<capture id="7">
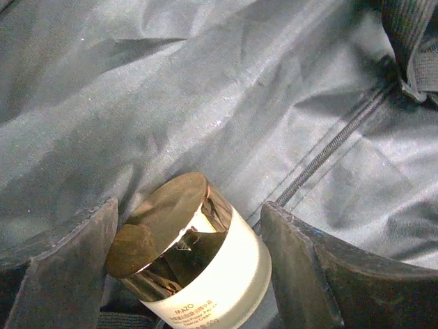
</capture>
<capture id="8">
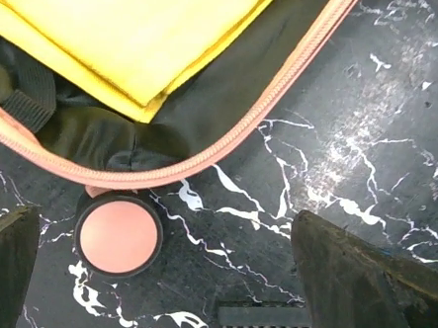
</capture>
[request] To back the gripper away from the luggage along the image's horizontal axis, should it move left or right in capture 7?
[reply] left
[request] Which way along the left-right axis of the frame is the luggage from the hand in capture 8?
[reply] left
